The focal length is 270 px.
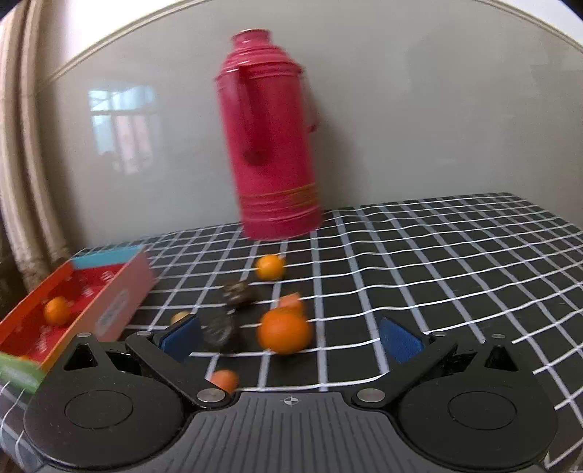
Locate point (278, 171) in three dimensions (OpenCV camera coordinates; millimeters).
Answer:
(-18, -122, 404)

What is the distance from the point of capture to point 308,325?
215 millimetres

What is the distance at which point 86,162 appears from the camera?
0.538 metres

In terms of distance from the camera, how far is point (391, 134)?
49.9 cm

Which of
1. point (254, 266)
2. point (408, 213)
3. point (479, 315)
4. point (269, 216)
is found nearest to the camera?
point (479, 315)

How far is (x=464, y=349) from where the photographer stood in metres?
0.073

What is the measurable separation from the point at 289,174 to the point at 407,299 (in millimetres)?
260

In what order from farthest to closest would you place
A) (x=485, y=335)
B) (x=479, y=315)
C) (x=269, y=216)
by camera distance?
(x=269, y=216) > (x=479, y=315) > (x=485, y=335)

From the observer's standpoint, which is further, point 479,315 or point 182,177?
point 182,177

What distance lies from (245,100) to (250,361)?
334 mm

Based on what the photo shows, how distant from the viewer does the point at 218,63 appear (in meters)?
0.452

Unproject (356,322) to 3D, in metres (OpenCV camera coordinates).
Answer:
(0.060, 0.065, 0.239)

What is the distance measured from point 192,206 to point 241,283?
36.2cm

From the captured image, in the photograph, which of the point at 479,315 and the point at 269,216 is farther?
the point at 269,216

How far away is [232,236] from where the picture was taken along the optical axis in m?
0.494

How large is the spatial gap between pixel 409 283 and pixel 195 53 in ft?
1.938

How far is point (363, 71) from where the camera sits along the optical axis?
450 mm

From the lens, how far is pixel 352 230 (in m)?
0.432

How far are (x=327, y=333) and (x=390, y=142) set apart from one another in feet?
1.448

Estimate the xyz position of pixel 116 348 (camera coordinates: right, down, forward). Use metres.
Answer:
(-0.059, 0.033, 0.075)

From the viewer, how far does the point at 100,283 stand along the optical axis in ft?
1.197

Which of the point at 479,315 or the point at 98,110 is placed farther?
the point at 98,110

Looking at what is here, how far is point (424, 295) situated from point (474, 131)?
0.483 meters
